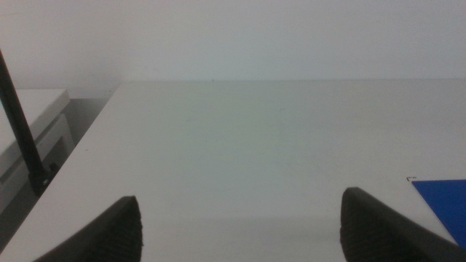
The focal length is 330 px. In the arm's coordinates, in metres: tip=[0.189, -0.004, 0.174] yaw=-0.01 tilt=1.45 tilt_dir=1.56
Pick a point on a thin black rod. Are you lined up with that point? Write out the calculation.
Thin black rod: pixel (20, 127)
Going straight down, the gripper lands: below the image
Gap right in the image ~ -0.256 m
Gap up in the image ~ 0.262 m
Image right, in the arm's axes = (cos(yaw), sin(yaw)) = (cos(-0.01), sin(-0.01)) = (1.000, -0.010)
Image up, in the arm's axes = (-sin(yaw), cos(yaw)) = (0.010, 1.000)
Move = gap right * image right + gap up * image up = -0.256 * (1.000, -0.010) + 0.262 * (0.010, 1.000) = (-0.253, 0.265) m
Target = tip + move = (0.189, -0.004) + (-0.253, 0.265) = (-0.064, 0.261) m
Distance to move = sqrt((-0.253)**2 + 0.265**2) = 0.366 m
Lined up (within 0.02 m)? 0.366 >= 0.02, so no
